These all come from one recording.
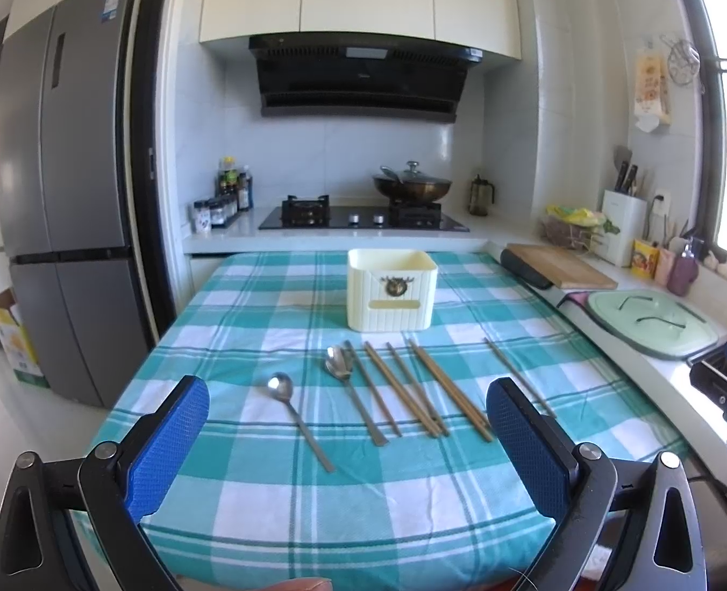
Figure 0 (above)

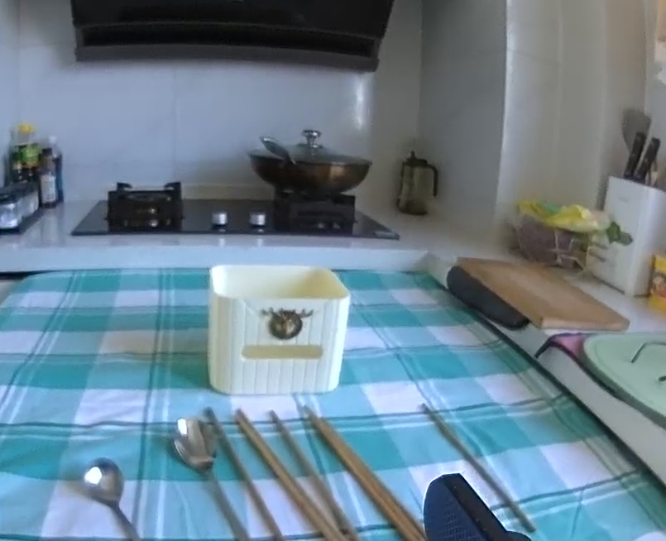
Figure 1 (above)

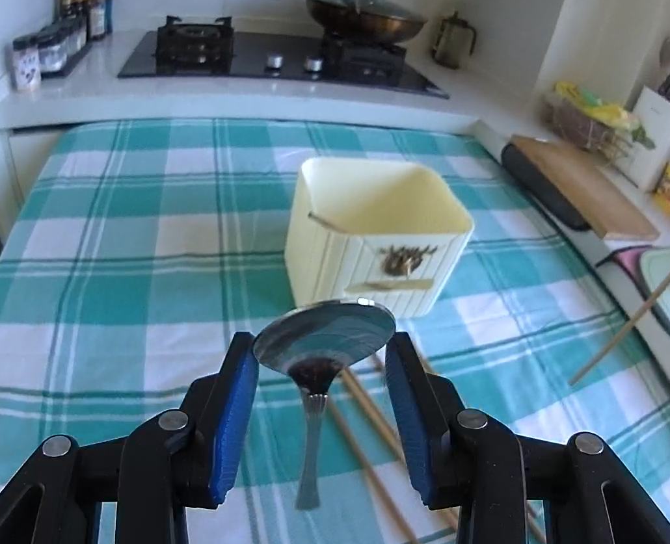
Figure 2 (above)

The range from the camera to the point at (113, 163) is 21.2 inches.
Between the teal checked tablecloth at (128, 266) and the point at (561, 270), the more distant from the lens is the point at (561, 270).
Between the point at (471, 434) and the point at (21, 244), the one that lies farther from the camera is the point at (21, 244).
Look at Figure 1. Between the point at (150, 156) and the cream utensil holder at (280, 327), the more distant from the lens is the point at (150, 156).
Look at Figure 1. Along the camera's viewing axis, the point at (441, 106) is 59.3 inches out.
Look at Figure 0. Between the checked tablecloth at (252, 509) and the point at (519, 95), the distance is 59.6 inches.
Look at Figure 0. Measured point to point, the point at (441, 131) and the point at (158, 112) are 49.0 inches apart.
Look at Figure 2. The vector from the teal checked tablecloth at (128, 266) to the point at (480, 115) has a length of 31.5 inches.
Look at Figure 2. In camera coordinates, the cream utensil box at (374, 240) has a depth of 13.3 inches.
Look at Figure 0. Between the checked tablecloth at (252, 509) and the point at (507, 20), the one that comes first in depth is the checked tablecloth at (252, 509).
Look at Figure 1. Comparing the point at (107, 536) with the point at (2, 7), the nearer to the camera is the point at (107, 536).
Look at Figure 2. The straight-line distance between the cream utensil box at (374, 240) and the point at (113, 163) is 17.6 inches.
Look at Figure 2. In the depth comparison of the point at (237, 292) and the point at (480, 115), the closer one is the point at (237, 292).
